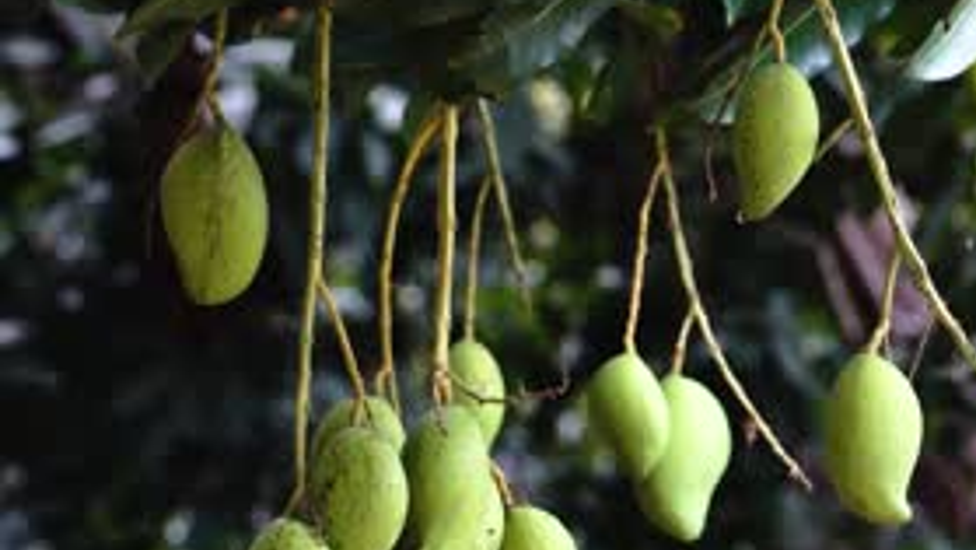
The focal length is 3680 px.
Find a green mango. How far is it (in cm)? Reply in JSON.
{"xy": [215, 215], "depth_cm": 177.4}
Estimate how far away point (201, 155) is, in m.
1.781
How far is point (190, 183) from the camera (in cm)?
177.7
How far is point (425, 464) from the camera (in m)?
1.735
